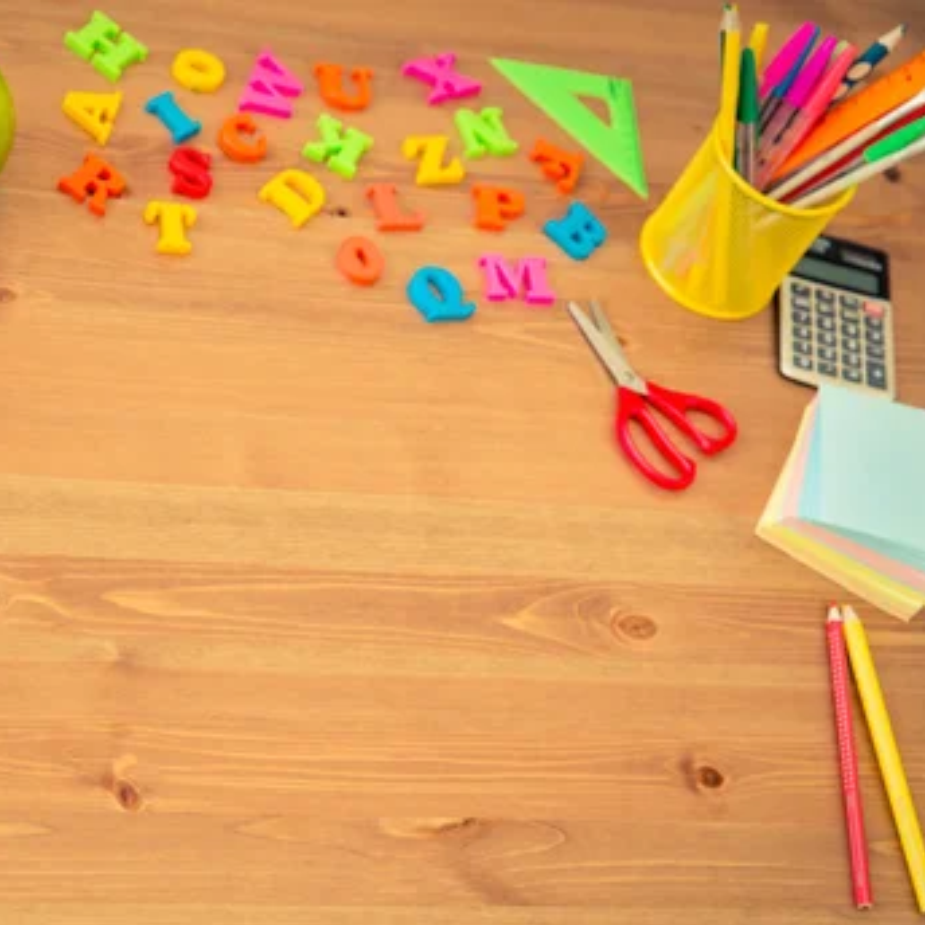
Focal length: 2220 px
The overall length of the red pencil at (848, 765) works out to 160 mm.
The Euclidean distance from the colored pencil at (891, 765) to the red pencil at (848, 765) measures 24 mm.
